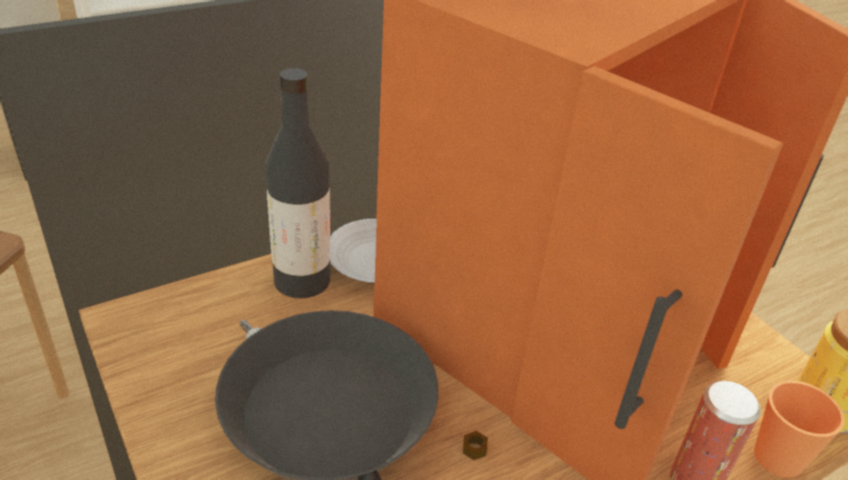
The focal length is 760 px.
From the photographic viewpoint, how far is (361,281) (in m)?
1.035

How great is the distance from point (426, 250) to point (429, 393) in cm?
15.8

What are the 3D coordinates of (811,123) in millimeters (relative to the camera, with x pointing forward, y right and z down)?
(749, 382, -115)

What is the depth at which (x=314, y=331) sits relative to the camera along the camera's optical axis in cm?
91.7

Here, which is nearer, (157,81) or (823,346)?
(823,346)

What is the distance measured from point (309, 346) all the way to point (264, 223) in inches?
19.64

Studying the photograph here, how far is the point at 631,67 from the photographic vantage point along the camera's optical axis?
932 mm

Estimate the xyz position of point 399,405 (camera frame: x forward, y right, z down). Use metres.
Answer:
(0.862, -0.028, 0.188)

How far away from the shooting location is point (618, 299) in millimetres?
669

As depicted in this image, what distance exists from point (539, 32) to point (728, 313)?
454 millimetres

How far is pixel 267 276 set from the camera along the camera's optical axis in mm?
1030

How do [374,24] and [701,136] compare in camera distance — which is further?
[374,24]

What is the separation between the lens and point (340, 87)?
1289 mm

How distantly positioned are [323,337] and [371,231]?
9.09 inches

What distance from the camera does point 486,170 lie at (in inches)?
28.54

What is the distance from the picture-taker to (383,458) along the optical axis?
80.4 cm

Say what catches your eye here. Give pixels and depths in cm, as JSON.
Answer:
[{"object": "cup", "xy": [788, 441], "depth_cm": 78.5}, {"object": "bottle", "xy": [298, 197], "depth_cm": 90.2}]

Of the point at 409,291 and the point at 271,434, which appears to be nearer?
the point at 271,434
